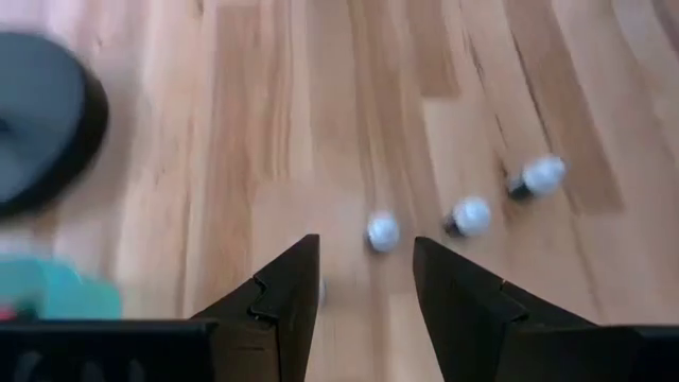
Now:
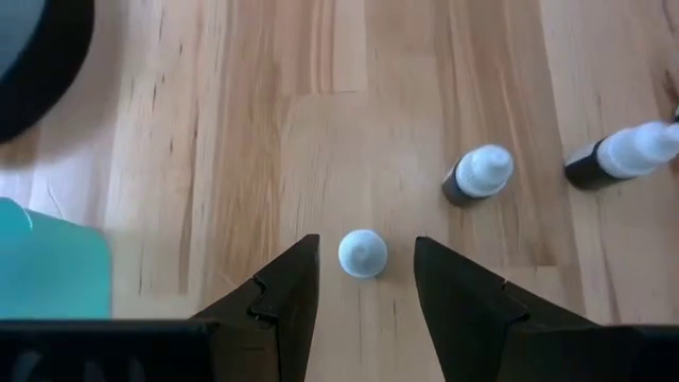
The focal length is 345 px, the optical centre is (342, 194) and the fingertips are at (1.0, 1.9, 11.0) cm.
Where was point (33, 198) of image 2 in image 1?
[55, 260]
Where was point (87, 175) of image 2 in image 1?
[99, 243]
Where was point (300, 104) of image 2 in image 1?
[266, 187]
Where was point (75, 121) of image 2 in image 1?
[91, 201]
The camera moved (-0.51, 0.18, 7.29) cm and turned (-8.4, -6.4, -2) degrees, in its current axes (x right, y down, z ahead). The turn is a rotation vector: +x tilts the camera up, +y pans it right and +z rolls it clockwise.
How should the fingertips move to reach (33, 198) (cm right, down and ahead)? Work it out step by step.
Same point in image 1: (55, 260)
Lens distortion: small
With the camera's turn undone = (55, 260) rotated by (8.4, 6.4, 2) degrees = (117, 197)
Shift in x = 117 - 33 = 84 px
Pixels from centre = 117 - 342 = -225 px
Depth = (focal length · move right - pixels from centre · move ahead) / shift = (345 · (-0.51) - (-225) · 7.29) / 84 = (-175.95 - (-1640.25)) / 84 = 1464.3 / 84 = 17.4 cm
Right of the camera ≈ -15.8 cm
Down from the camera ≈ 0.3 cm
Offset = (right, down, depth) - fingertips = (-15.8, 0.3, 17.4) - (1.0, 1.9, 11.0) = (-16.8, -1.6, 6.4) cm
Between the fingers? no
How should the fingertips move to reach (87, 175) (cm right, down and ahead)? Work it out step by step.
Same point in image 1: (99, 243)
Lens distortion: small
With the camera's turn undone = (99, 243) rotated by (8.4, 6.4, 2) degrees = (154, 183)
Shift in x = 154 - 87 = 67 px
Pixels from centre = 154 - 342 = -188 px
Depth = (focal length · move right - pixels from centre · move ahead) / shift = (345 · (-0.51) - (-188) · 7.29) / 67 = (-175.95 - (-1370.52)) / 67 = 1194.57 / 67 = 17.8 cm
Right of the camera = (x - centre x) · depth / focal length = (87 - 342) · 17.8 / 345 = -13.2 cm
Down from the camera = (y - centre y) · depth / focal length = (175 - 194) · 17.8 / 345 = -1.0 cm
Offset = (right, down, depth) - fingertips = (-13.2, -1.0, 17.8) - (1.0, 1.9, 11.0) = (-14.2, -2.9, 6.8) cm
Between the fingers? no
